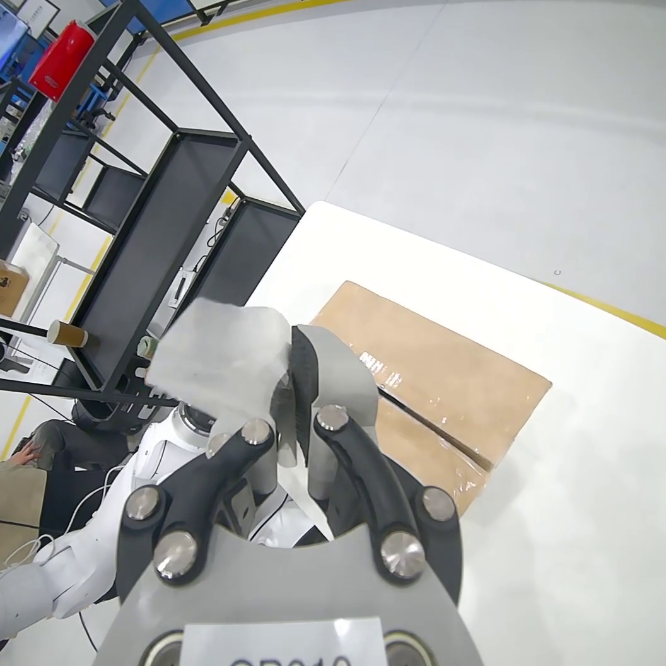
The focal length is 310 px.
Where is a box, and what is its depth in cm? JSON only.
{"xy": [471, 394], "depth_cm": 36.1}
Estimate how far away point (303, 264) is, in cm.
75.5
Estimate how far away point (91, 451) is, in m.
1.441
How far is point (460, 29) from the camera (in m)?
1.436
